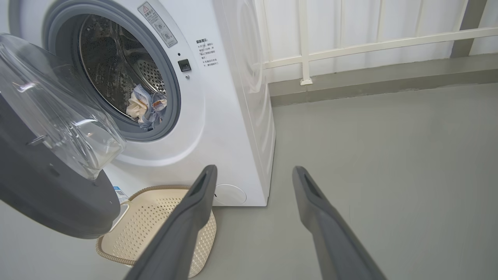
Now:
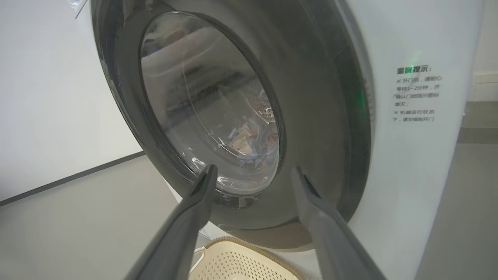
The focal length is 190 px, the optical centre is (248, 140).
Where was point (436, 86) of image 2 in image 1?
[212, 47]
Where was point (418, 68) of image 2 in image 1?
[203, 40]
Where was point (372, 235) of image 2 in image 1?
[221, 135]
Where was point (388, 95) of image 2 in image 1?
[197, 54]
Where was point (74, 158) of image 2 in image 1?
out of view
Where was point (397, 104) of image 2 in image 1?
[202, 58]
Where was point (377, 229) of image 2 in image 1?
[222, 130]
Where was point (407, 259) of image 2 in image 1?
[240, 143]
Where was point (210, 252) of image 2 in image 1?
[134, 204]
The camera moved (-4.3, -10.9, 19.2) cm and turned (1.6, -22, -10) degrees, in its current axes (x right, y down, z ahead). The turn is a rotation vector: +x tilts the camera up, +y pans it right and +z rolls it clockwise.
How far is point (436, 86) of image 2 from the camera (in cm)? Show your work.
Match in image 1: (212, 47)
Lens distortion: too large to triangulate
Estimated depth ≈ 12.9 cm
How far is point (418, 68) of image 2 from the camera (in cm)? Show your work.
Match in image 1: (203, 40)
Lens distortion: too large to triangulate
Estimated depth ≈ 13.0 cm
